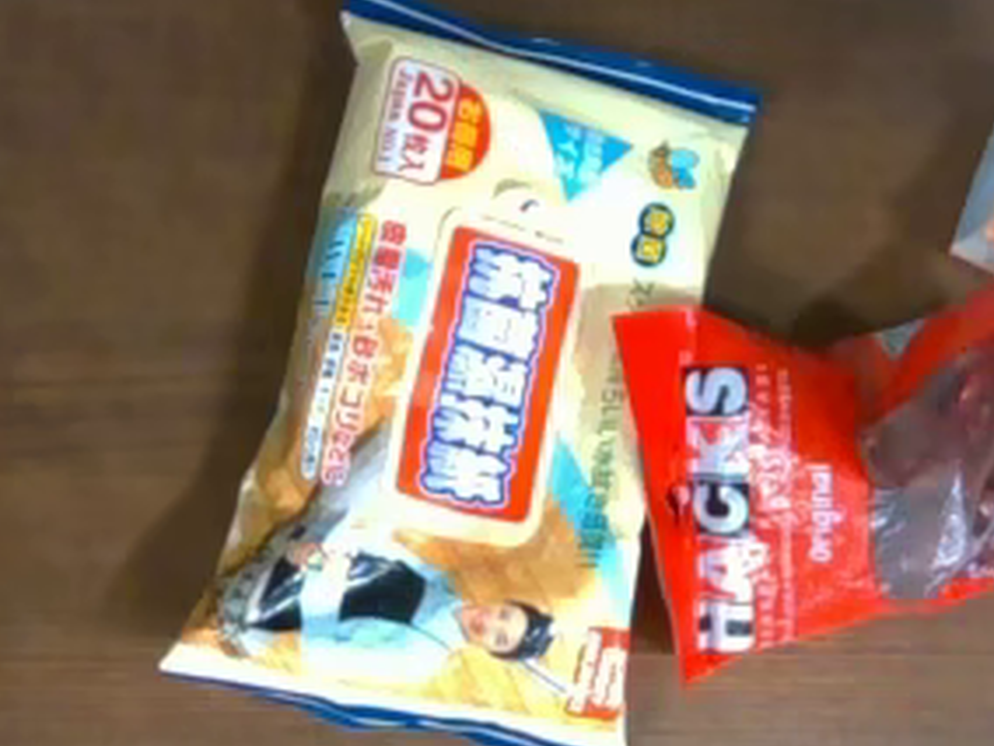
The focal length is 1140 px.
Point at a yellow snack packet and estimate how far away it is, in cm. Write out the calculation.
Location: (421, 597)
Endpoints: (389, 725), (575, 50)
Size in pixels = sqrt((575 - 389)^2 + (725 - 50)^2) = 700 px
Real size: about 21.7 cm
Depth = focal length * real size / size in pixels = 1140 * 21.7 / 700 = 35.3 cm
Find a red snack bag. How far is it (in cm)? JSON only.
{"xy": [873, 474], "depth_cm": 34.1}
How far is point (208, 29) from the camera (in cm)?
37.7
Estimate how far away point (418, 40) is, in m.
0.351
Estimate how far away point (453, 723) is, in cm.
32.5
